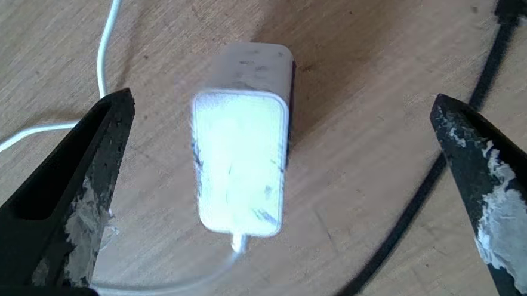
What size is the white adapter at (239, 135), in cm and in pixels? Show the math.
Actual size: about 6.8 cm
Opposite edges: (232, 233), (246, 42)
Size in pixels = sqrt((246 - 232)^2 + (233 - 42)^2) = 192 px
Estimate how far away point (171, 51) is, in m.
0.175
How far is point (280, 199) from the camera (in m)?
0.127
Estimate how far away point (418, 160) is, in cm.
17.0
